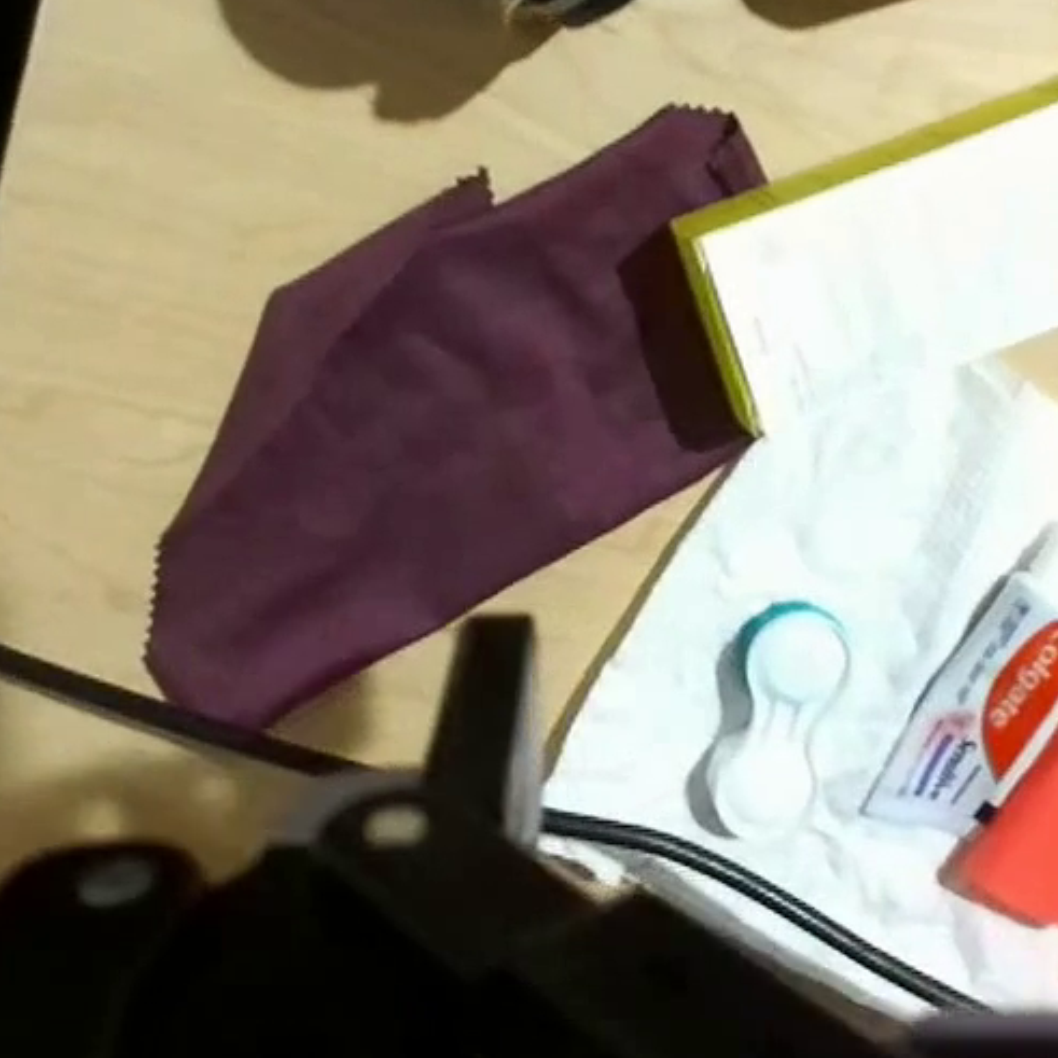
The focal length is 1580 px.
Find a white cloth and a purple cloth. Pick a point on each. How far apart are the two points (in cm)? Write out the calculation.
White cloth: at (875, 511), depth ≈ 42.3 cm
Purple cloth: at (472, 404), depth ≈ 39.4 cm
Difference in the image plane ≈ 10.7 cm
Depth difference = 42.3 − 39.4 = 2.9 cm
Total distance = √(difference in the image plane² + depth difference²) = √(10.7² + 2.9²) = 11.1 cm
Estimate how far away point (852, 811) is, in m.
0.448
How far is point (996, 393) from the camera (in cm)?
41.7
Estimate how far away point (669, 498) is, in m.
0.414
